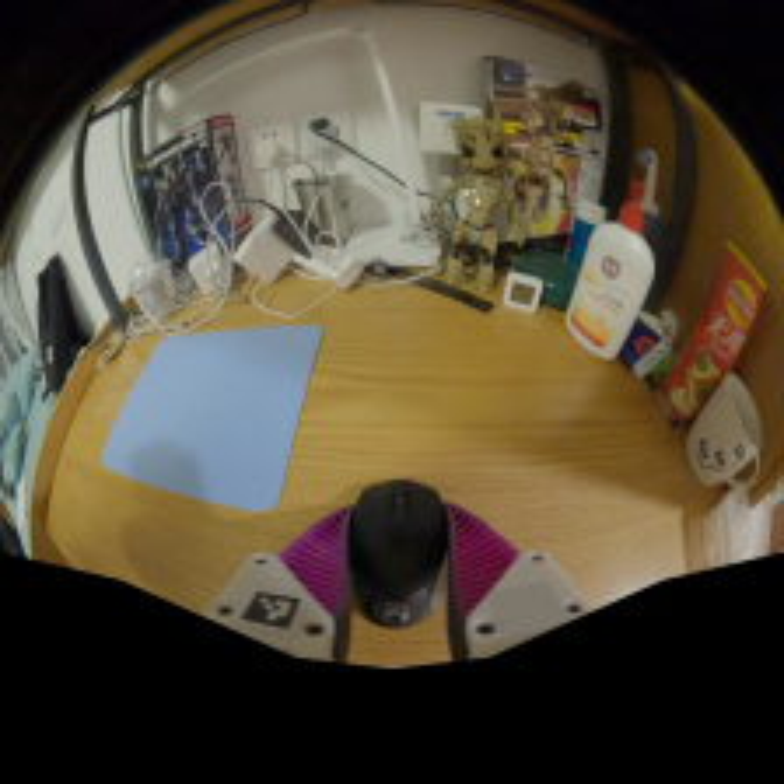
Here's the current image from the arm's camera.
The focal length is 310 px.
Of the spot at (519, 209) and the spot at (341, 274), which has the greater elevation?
spot at (519, 209)

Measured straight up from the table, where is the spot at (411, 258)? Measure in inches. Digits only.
0.6

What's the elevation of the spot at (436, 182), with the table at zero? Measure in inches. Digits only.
4.2

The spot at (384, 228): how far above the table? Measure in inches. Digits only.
0.9

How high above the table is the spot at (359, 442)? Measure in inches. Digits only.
0.0

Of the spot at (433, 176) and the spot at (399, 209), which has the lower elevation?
spot at (399, 209)

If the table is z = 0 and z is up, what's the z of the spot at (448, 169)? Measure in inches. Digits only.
5.1

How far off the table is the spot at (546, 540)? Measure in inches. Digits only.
0.0

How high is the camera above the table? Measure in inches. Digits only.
8.2

